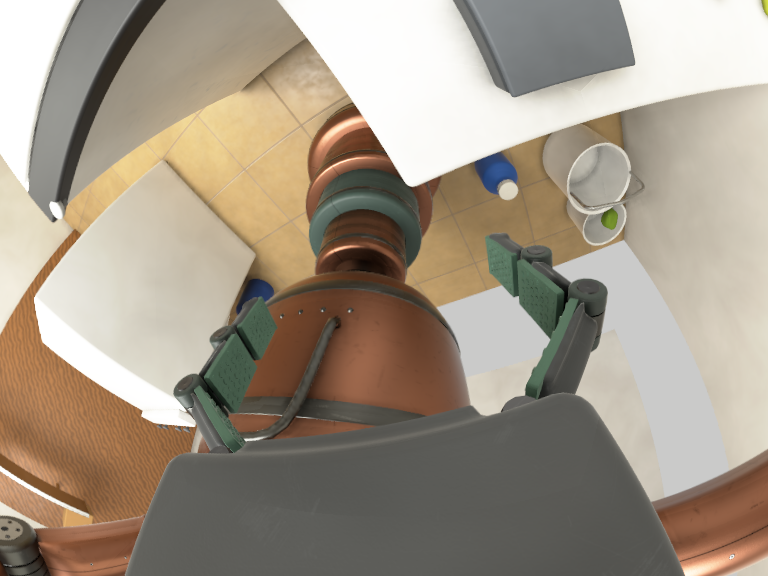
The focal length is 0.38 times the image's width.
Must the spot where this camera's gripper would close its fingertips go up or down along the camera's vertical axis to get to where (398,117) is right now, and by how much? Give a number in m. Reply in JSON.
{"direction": "up", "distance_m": 0.188}

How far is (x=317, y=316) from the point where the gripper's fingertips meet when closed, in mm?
183

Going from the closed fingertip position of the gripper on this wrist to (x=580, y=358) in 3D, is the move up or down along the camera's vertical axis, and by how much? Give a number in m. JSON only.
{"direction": "down", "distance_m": 0.024}

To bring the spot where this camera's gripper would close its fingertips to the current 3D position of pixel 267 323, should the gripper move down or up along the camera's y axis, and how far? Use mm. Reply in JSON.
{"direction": "down", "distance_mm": 24}

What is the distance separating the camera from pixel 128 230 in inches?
33.90

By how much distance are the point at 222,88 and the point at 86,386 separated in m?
2.135

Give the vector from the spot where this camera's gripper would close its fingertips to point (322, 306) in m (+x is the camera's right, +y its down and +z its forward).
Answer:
(-0.069, 0.025, 0.177)

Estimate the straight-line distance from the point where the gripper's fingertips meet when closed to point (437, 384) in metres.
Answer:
0.188

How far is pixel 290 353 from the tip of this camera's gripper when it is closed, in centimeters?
17.5

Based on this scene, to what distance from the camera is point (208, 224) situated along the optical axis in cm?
128.5

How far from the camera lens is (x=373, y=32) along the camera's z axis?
0.214 m

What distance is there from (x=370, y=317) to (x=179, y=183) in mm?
1424

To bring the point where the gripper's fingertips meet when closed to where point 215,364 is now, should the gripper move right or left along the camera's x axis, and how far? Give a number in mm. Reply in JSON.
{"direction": "left", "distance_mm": 70}

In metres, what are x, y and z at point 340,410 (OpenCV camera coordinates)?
(-0.039, 0.110, 0.244)

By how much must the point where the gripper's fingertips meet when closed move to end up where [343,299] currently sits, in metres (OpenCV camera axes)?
(-0.044, 0.016, 0.184)

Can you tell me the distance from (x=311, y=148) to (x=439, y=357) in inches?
35.93

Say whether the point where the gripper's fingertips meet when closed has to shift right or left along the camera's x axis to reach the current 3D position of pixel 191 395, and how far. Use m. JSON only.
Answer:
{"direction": "left", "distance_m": 0.073}

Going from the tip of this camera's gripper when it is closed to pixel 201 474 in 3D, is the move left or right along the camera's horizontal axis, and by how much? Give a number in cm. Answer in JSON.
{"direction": "left", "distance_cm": 3.1}

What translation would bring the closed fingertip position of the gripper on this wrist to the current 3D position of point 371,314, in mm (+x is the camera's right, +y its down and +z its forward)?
(-9, 33, 169)

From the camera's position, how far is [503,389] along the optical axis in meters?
2.366
